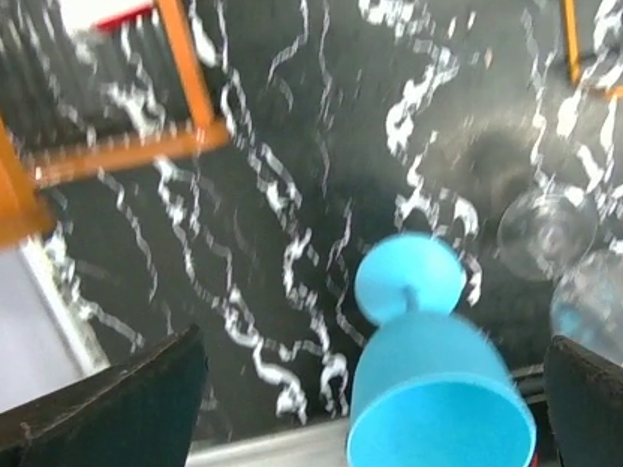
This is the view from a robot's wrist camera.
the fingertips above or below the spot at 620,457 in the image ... above
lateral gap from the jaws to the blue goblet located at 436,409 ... 3.2 cm to the right
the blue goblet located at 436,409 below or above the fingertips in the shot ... below
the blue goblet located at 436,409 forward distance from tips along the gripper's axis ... 6.3 cm
